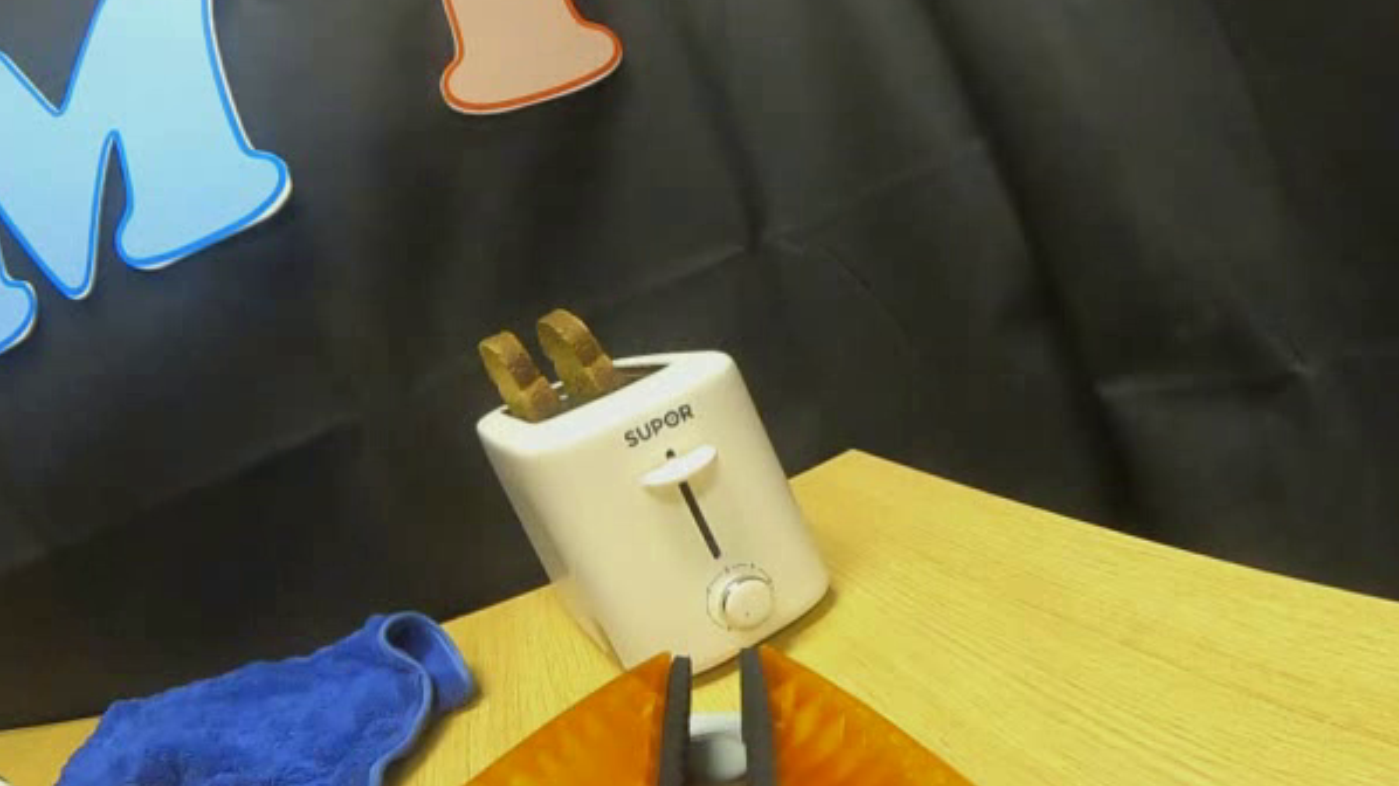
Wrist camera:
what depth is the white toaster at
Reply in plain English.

The camera's distance to the white toaster comes out to 32.7 cm.

